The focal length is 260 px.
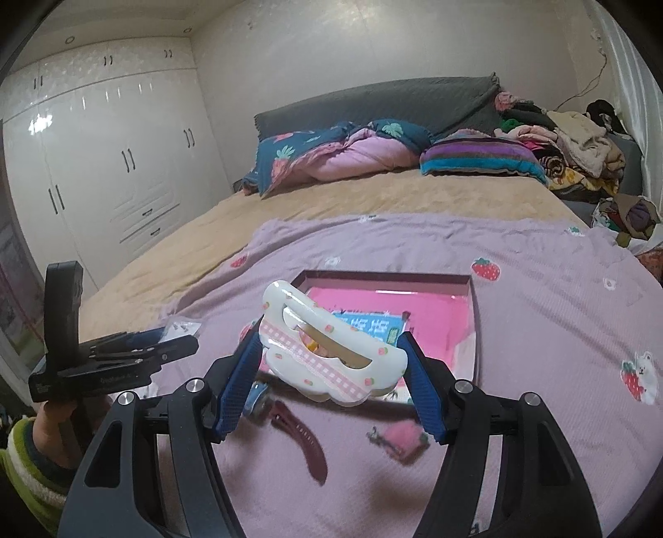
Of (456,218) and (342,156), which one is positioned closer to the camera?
(456,218)

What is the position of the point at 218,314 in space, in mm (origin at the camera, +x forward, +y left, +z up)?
(469, 221, -85)

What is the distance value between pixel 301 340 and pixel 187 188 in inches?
108.40

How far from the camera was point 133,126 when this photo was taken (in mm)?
1526

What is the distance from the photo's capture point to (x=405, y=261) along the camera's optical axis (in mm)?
486

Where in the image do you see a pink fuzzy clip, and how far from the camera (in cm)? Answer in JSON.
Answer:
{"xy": [400, 440], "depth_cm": 18.9}

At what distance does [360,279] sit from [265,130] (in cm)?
222.4

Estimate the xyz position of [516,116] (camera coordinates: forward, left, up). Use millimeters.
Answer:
(1082, -1227, 1016)

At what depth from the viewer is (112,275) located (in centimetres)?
156.1

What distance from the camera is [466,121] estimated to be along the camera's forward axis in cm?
145.6

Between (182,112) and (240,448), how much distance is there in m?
3.00

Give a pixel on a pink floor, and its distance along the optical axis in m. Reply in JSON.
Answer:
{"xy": [439, 318], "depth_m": 0.344}

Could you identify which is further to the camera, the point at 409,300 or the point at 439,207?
the point at 439,207

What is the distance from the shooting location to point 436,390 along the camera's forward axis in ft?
0.23

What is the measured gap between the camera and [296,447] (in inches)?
8.91

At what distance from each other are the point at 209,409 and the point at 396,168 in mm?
1391

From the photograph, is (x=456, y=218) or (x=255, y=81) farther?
(x=255, y=81)

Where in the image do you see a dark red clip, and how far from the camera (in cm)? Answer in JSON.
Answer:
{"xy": [298, 438], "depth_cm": 22.0}

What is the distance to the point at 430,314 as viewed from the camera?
14.04 inches

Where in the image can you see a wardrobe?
[103,165]

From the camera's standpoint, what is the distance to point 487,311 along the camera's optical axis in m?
0.32
